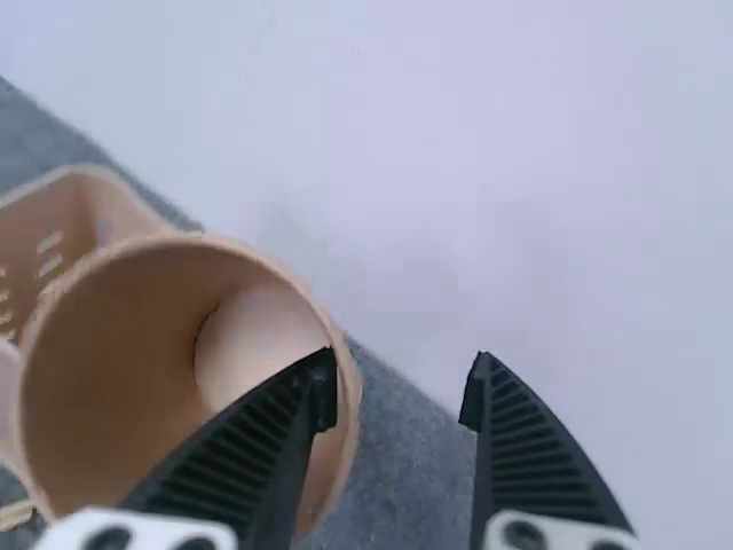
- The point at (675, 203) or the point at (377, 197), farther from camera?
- the point at (377, 197)
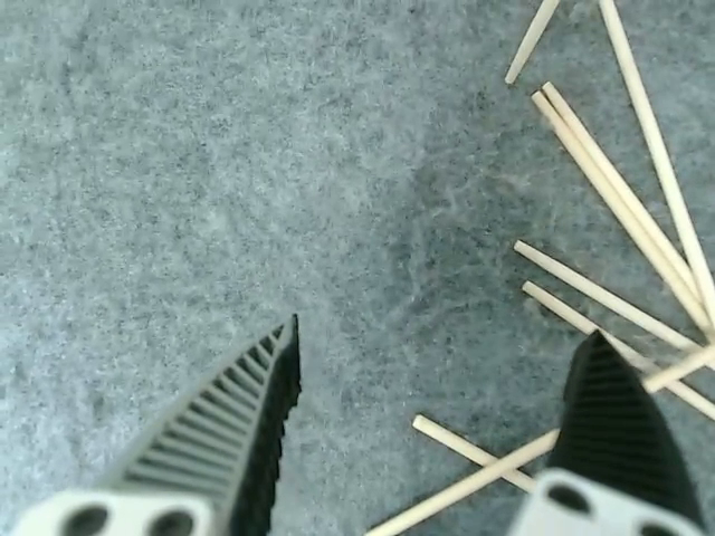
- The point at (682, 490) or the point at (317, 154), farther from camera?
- the point at (317, 154)
